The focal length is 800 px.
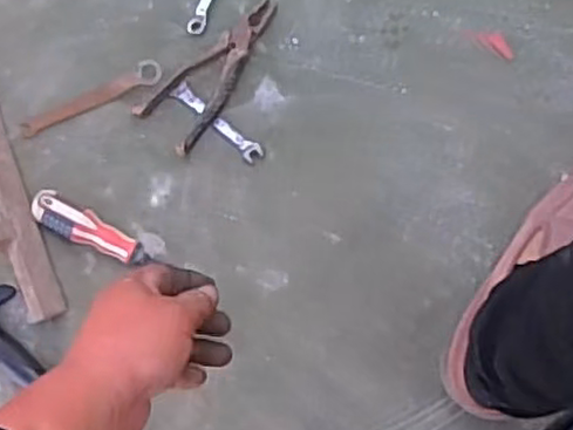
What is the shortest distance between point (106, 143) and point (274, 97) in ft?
0.567

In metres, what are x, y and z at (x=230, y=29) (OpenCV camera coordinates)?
(-0.053, -0.176, 0.749)

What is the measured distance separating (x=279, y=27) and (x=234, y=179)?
0.496 feet

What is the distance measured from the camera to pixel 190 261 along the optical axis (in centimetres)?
76.7

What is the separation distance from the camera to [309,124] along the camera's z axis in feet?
2.469

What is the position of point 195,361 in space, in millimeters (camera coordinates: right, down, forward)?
(-63, 99, 548)

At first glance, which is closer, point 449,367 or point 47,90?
point 449,367

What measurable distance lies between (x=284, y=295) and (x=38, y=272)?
0.240 metres

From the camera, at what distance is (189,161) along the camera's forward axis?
0.762m

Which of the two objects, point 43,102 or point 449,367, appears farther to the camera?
point 43,102

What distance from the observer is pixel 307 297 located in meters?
0.745

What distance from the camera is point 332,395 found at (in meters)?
0.744

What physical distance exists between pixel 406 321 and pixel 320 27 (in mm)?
282

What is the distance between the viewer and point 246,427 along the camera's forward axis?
0.757 metres

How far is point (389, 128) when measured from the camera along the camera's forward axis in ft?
2.434

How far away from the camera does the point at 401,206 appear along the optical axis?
0.736 metres

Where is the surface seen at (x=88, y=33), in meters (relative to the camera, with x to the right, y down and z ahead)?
(-0.199, -0.182, 0.782)

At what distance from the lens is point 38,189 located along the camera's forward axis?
780 mm

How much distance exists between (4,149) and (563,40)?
1.749 ft

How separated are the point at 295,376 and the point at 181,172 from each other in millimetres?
219
